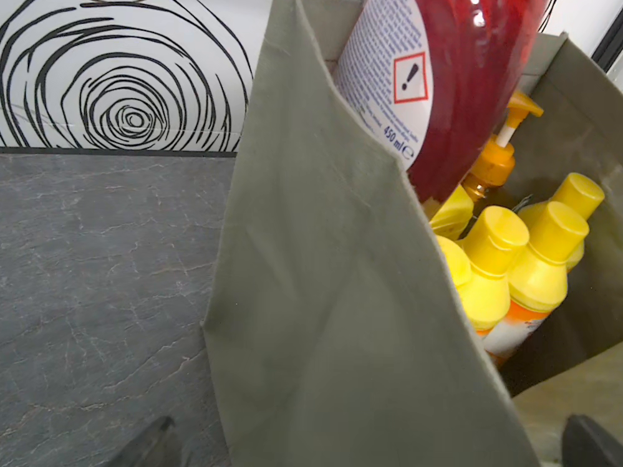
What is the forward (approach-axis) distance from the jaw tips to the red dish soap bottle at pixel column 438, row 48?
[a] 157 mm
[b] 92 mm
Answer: b
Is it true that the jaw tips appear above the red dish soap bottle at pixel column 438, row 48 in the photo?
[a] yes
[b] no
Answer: b
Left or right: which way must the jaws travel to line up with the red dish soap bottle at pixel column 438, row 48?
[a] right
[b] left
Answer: a
